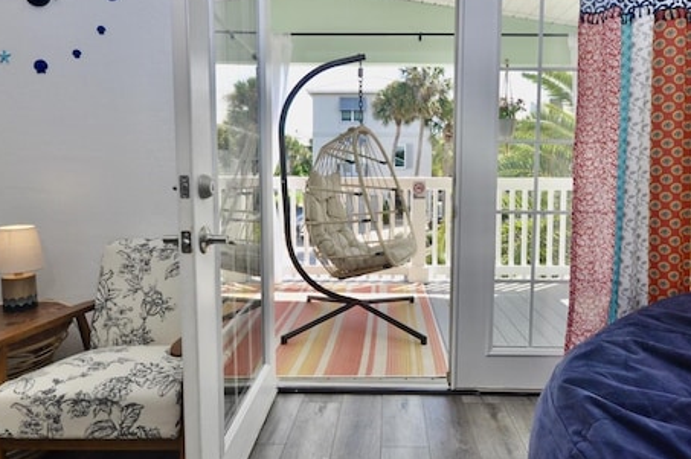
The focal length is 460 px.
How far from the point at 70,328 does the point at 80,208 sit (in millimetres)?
574

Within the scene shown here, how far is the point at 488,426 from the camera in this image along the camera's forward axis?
2.02m

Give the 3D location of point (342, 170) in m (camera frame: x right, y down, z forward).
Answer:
(-0.01, -0.50, 3.79)

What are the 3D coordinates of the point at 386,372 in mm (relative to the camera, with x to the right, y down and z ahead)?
(233, 774, 2548)

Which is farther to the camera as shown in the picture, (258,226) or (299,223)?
(299,223)

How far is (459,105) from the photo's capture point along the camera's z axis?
2095 millimetres

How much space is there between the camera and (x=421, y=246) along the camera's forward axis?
4457 millimetres

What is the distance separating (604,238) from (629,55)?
742 millimetres

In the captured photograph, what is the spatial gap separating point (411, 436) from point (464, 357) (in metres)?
0.49

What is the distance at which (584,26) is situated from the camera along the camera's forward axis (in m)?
1.76

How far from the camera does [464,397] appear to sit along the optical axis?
2.26 metres

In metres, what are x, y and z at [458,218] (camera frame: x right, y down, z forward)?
(0.54, -0.05, 2.17)

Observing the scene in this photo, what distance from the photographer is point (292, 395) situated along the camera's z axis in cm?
237

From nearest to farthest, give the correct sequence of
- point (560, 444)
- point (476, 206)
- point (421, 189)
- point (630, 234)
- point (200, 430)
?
point (560, 444), point (200, 430), point (630, 234), point (476, 206), point (421, 189)

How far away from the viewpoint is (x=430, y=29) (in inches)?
195

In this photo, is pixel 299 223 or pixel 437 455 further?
pixel 299 223

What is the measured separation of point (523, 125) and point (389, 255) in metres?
1.38

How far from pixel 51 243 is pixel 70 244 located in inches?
3.5

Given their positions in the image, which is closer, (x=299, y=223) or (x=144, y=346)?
(x=144, y=346)

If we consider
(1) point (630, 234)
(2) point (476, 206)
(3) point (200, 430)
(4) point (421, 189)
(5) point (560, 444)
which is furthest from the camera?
(4) point (421, 189)

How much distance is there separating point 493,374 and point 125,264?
175 centimetres

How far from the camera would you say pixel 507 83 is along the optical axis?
211 centimetres

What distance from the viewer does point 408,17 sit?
4975 millimetres
